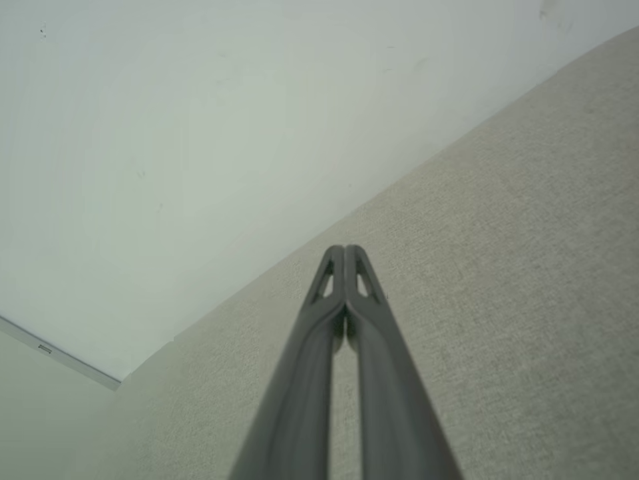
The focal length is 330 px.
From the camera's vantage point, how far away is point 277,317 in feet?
1.286

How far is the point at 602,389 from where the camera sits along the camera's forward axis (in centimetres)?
13.8

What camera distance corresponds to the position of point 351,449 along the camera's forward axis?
0.207 meters

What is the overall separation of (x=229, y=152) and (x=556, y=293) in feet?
1.964

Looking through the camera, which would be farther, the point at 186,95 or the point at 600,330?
the point at 186,95

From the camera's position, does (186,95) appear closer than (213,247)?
Yes

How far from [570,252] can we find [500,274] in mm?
43

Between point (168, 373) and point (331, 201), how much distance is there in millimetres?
423

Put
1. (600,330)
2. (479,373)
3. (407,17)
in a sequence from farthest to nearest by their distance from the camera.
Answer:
(407,17), (479,373), (600,330)

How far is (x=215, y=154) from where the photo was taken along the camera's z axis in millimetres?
650

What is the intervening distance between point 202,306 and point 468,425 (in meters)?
0.813

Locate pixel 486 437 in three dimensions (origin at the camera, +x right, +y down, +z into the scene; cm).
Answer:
(8.4, 10.0, 15.8)

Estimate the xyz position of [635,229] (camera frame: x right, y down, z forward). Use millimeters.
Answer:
(181, -6, 170)

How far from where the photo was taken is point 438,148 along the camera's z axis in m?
0.607

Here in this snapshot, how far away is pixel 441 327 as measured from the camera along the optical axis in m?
0.217

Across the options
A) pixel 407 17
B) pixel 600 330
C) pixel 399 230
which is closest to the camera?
pixel 600 330

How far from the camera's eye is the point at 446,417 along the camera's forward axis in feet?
0.582

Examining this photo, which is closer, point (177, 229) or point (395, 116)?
point (395, 116)

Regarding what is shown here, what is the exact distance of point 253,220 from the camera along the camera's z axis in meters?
0.724

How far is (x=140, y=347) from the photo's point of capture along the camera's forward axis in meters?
1.002

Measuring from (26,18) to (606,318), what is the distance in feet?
2.804

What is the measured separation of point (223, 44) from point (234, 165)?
0.694 feet

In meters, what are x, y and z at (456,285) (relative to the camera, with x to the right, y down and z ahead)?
(0.100, 0.033, 0.232)
